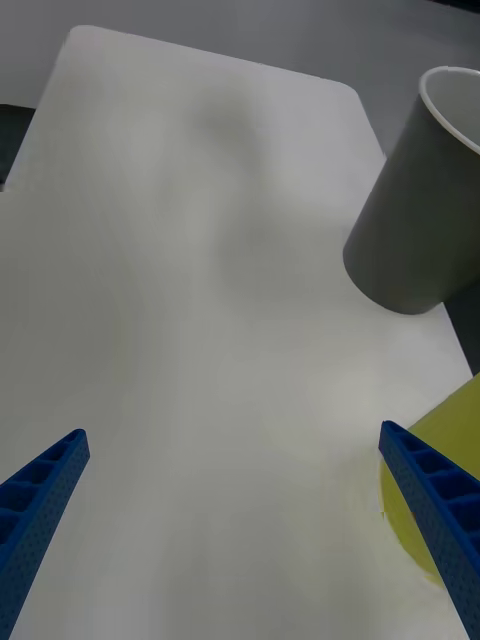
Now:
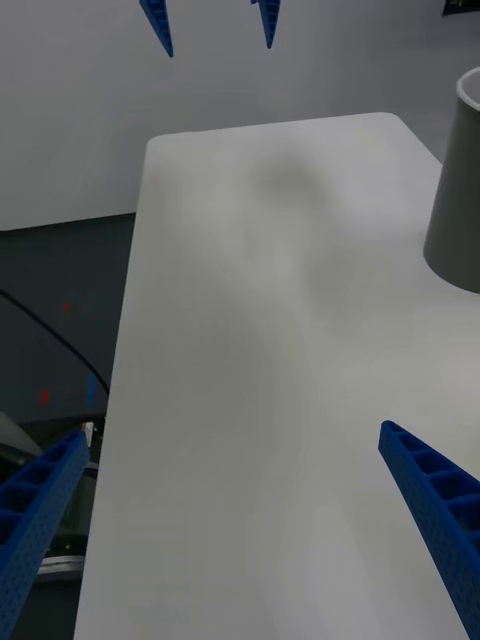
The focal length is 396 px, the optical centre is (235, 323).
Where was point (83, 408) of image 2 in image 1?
out of view
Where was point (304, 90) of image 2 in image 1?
[274, 31]
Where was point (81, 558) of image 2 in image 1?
out of view
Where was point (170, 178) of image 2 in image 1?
[88, 83]
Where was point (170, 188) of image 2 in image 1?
[84, 96]
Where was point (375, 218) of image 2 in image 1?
[305, 200]
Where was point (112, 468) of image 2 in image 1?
out of view
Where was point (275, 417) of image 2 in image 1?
[137, 407]
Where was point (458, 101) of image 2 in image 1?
[417, 99]
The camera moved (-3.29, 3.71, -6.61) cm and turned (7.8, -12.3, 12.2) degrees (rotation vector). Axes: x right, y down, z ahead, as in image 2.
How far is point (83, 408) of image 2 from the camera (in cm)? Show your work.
Same point in image 1: out of view, so can't triangulate
Estimated depth ~ 131.3 cm
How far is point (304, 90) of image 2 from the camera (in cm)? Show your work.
Same point in image 1: (274, 31)
Lens distortion: too large to triangulate
Estimated depth ~ 169.6 cm
